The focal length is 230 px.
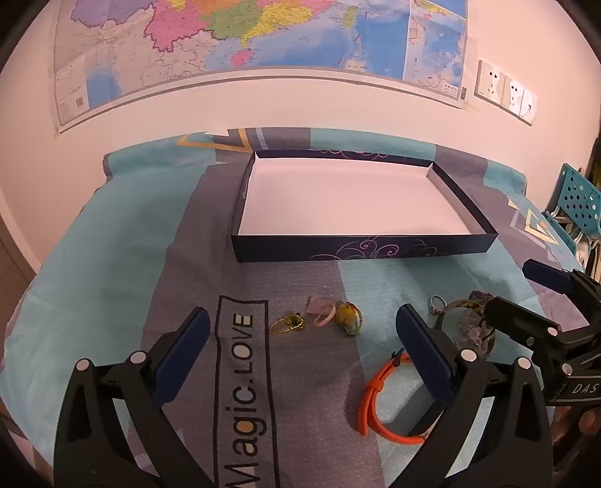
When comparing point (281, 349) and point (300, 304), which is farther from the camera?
point (300, 304)

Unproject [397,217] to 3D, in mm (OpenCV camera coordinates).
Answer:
(114, -30, 261)

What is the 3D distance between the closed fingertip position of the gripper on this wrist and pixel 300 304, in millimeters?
48

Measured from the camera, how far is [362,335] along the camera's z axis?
0.518 ft

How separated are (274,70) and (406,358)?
1.360ft

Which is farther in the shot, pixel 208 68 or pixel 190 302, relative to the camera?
pixel 208 68

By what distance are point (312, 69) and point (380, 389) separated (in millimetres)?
418

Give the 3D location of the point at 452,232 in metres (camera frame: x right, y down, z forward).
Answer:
(0.189, -0.012, 0.248)

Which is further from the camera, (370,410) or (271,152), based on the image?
(271,152)

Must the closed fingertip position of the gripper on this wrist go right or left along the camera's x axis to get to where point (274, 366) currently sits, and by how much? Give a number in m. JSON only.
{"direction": "left", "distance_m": 0.019}

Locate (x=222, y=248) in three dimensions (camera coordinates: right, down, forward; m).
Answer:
(-0.077, 0.006, 0.213)

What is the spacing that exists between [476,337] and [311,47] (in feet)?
1.421

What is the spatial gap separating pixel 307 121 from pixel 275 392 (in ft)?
1.285

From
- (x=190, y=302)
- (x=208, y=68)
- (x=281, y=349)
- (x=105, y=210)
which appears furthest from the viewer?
(x=208, y=68)

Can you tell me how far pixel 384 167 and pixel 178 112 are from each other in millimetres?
374

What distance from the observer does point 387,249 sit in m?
0.203

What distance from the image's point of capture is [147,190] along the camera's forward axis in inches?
11.63

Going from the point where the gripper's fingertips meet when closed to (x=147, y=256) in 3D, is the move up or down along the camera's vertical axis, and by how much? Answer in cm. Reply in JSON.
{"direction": "up", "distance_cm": 2.1}

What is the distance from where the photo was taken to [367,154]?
328mm

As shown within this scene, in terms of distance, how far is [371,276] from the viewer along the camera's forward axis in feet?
0.653

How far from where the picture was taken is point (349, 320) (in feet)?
0.524

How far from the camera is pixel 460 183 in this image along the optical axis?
1.140 feet

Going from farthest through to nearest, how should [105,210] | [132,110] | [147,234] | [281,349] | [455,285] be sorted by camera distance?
[132,110]
[105,210]
[147,234]
[455,285]
[281,349]

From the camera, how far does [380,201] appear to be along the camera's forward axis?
0.930 ft

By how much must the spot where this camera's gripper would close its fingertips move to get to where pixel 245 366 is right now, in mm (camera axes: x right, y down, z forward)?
(-38, 49, 6)

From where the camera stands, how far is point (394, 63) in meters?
0.286

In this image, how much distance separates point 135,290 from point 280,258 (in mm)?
143
